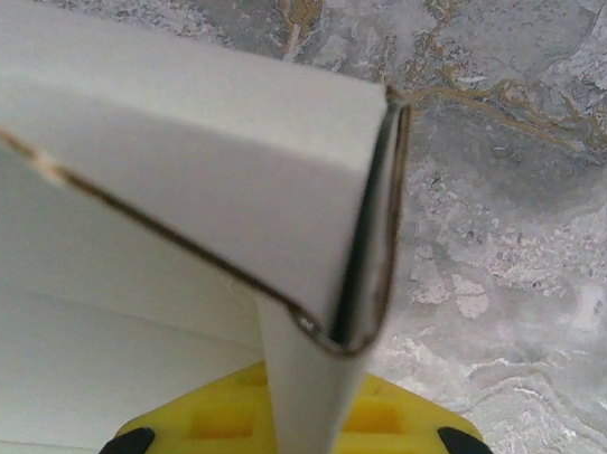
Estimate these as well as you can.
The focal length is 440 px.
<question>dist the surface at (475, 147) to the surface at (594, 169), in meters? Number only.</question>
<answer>0.048</answer>
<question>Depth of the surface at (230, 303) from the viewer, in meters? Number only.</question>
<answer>0.130</answer>
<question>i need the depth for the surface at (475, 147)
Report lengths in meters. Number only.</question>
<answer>0.153</answer>
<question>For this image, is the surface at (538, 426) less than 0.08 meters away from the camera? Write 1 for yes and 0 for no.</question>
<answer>0</answer>
